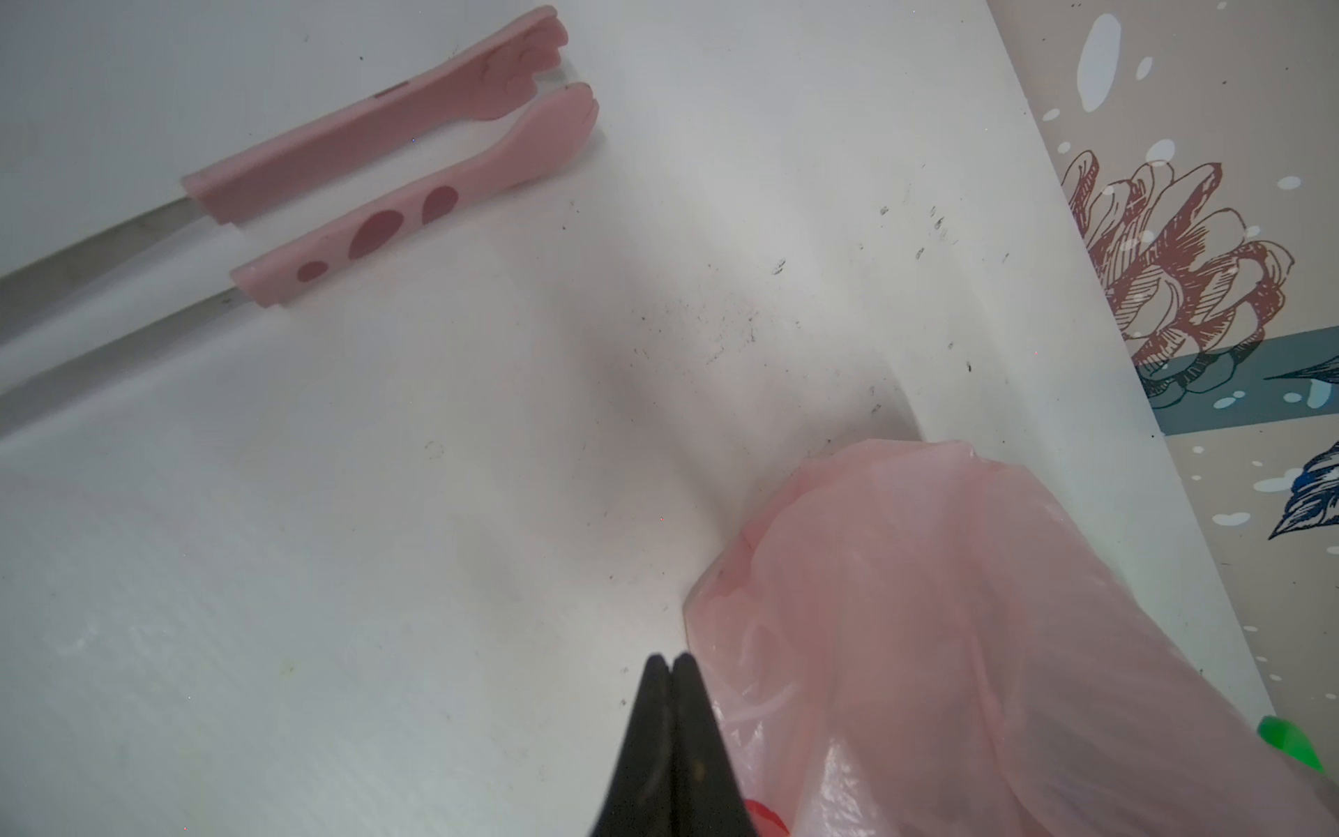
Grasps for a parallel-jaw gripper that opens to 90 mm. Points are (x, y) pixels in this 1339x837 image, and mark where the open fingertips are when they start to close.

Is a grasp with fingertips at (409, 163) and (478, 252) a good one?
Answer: Yes

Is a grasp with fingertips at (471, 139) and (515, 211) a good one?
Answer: Yes

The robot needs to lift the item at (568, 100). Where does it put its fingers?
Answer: [[414, 172], [467, 248]]

